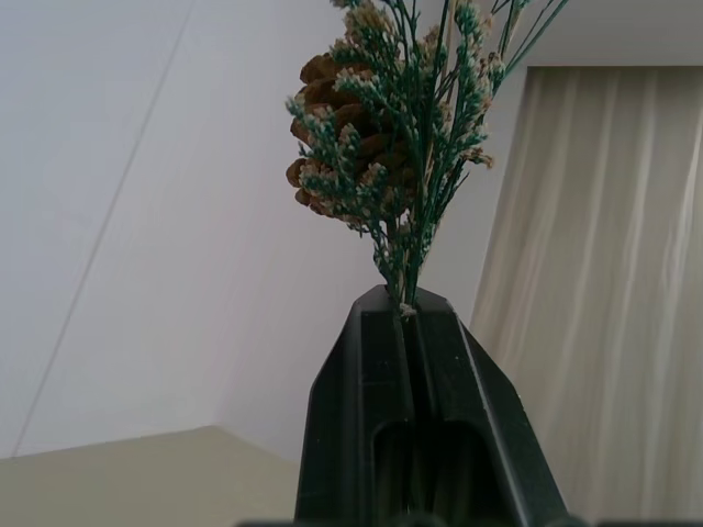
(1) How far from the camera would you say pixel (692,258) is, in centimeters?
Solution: ~114.6 centimeters
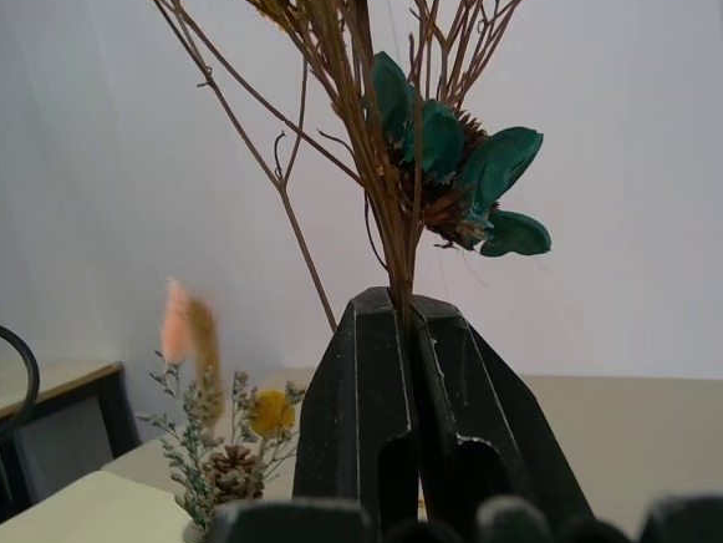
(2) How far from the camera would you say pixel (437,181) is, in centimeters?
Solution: ~9.7 centimeters
